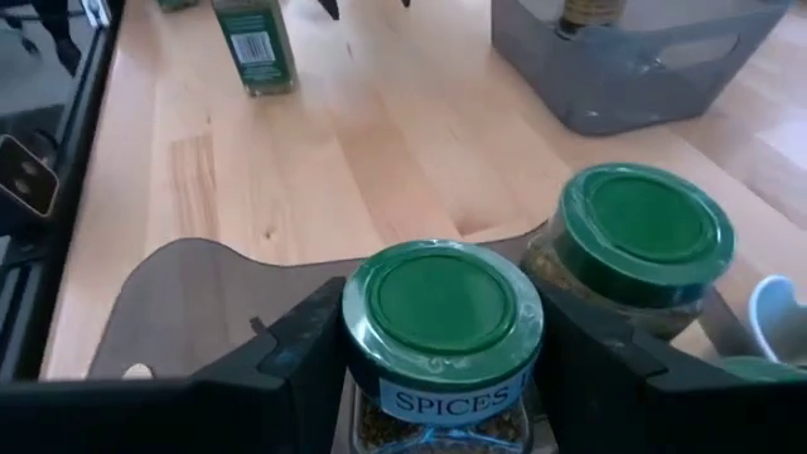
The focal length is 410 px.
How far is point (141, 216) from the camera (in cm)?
27.8
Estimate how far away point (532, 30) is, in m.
0.317
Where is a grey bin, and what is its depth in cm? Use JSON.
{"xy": [637, 73], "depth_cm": 26.0}
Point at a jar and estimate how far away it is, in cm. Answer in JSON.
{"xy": [444, 310], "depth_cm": 8.7}
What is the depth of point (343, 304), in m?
0.087
